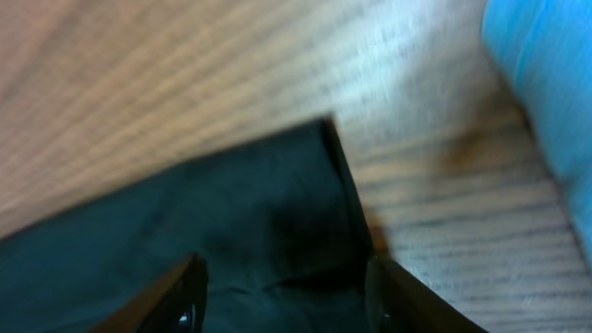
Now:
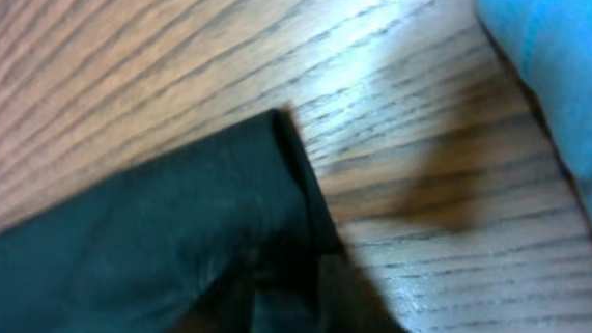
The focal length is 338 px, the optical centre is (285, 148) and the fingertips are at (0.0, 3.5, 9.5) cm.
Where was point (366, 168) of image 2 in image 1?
[384, 166]
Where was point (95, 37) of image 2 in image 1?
[155, 47]
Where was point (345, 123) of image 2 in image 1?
[367, 128]
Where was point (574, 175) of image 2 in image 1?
[556, 175]
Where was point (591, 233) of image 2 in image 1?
[569, 224]
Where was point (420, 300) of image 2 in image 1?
[426, 278]
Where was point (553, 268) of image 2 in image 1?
[539, 252]
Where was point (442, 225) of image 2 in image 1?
[446, 215]
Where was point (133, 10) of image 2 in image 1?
[190, 26]
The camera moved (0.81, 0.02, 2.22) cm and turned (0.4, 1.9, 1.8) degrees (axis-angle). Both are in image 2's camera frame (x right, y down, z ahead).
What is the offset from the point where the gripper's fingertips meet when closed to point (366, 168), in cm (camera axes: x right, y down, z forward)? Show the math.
Same point in image 1: (384, 166)
Lens distortion: small
Without the rotation = (384, 166) rotated by (-0.4, -1.9, -1.8) degrees = (373, 165)
Disparity in x = 373 - 366 = 7 px, too small to triangulate
Depth: about 10.5 cm
Right of the camera = (x - centre x) * depth / focal length = (366 - 285) * 10.5 / 338 = 2.5 cm
Down from the camera = (y - centre y) * depth / focal length = (168 - 148) * 10.5 / 338 = 0.6 cm
From the fingertips = (right, down, depth) - fingertips = (2.5, 0.6, 10.5) - (0.0, 3.5, 9.5) = (2.5, -2.9, 1.0) cm
Is that point where the fingertips would close? no
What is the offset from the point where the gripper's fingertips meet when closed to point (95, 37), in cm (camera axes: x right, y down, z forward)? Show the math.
Same point in image 1: (155, 47)
Lens distortion: small
Without the rotation = (155, 47) rotated by (-0.4, -1.9, -1.8) degrees = (139, 53)
Disparity in x = 139 - 95 = 44 px
Pixels from centre = 139 - 285 = -146 px
Depth = (focal length * move right - pixels from centre * move ahead) / disparity = (338 * 0.81 - (-146) * 2.22) / 44 = (273.78 - (-324.12)) / 44 = 597.9 / 44 = 13.6 cm
Right of the camera = (x - centre x) * depth / focal length = (95 - 285) * 13.6 / 338 = -7.6 cm
Down from the camera = (y - centre y) * depth / focal length = (37 - 148) * 13.6 / 338 = -4.5 cm
From the fingertips = (right, down, depth) - fingertips = (-7.6, -4.5, 13.6) - (0.0, 3.5, 9.5) = (-7.6, -8.0, 4.1) cm
Is that point where the fingertips would close? no
